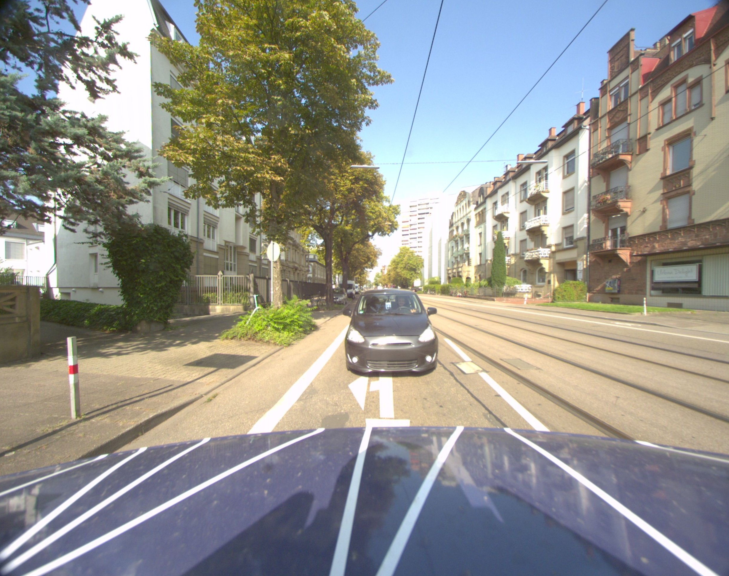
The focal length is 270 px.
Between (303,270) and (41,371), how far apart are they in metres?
48.7

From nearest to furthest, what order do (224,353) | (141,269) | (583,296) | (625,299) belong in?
(224,353) → (141,269) → (625,299) → (583,296)

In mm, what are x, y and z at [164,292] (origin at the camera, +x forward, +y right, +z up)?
(8143, -5969, -134)

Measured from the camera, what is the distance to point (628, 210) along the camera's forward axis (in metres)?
19.6

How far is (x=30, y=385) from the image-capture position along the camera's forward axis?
4.41 metres

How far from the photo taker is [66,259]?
21966 millimetres

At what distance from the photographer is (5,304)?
5020 millimetres

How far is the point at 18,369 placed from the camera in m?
5.12

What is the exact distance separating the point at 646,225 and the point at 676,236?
2166 mm

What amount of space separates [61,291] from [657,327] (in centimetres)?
3958

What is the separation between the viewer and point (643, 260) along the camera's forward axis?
18644 millimetres

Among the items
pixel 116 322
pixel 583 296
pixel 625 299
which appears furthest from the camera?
pixel 583 296

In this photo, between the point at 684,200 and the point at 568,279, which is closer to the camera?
the point at 684,200

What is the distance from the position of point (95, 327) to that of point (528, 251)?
112 feet

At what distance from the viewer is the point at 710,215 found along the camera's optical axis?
49.1 ft

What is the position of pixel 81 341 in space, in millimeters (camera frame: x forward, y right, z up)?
(7632, -7884, -1485)

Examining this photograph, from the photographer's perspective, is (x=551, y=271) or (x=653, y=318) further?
(x=551, y=271)

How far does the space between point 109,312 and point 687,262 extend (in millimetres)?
31060

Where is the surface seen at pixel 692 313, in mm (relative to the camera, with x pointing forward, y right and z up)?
(13795, 17162, -1313)

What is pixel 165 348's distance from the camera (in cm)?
696

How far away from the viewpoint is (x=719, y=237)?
14.5m

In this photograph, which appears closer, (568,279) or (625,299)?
(625,299)

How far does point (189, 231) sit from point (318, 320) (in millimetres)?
12838
